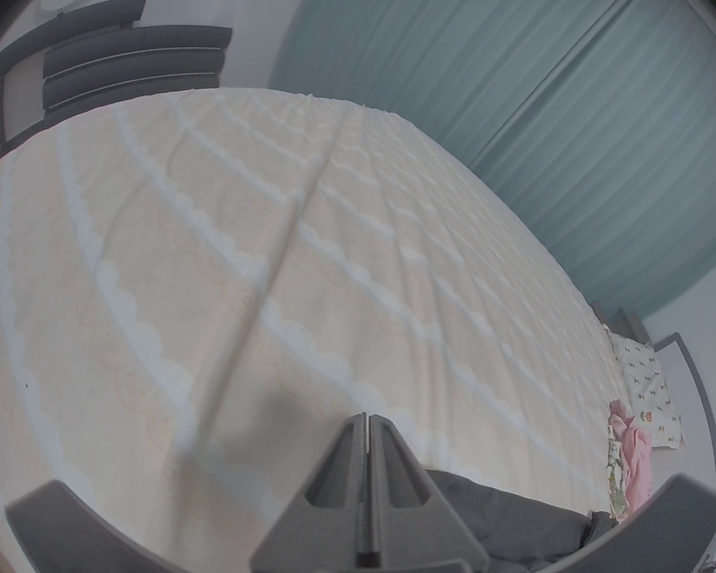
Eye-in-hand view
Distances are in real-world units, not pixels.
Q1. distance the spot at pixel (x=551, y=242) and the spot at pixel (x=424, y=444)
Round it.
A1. Estimated: 154cm.

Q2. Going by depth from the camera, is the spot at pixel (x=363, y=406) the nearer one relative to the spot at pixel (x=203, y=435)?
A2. No

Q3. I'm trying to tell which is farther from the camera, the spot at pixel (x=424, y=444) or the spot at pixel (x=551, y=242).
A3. The spot at pixel (x=551, y=242) is farther.

